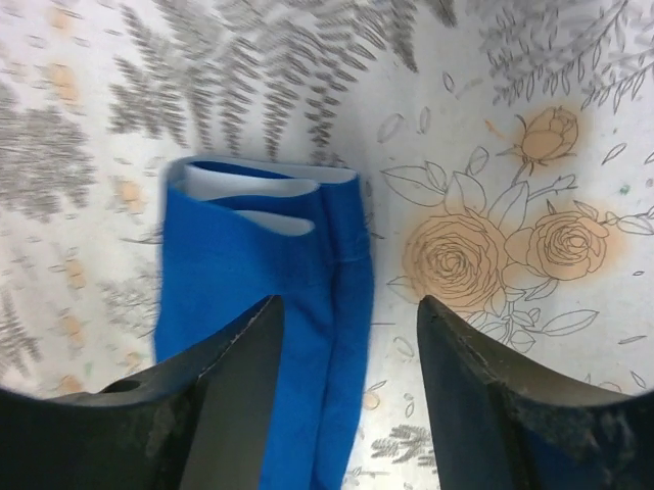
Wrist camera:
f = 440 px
Comparing pixel 328,260 with pixel 195,396, the nearer to the camera is pixel 195,396.
Comparing pixel 564,90 with pixel 309,142, the nearer to the camera is pixel 564,90.
Comparing pixel 45,38 with pixel 522,232, the nearer to the camera is pixel 522,232.
Looking through the camera, pixel 239,61 is about 7.0 in away.
The vector from pixel 522,232 to pixel 239,61 has a length of 5.0 in.
A straight line from pixel 45,38 to pixel 564,90 would be 8.6 in long.
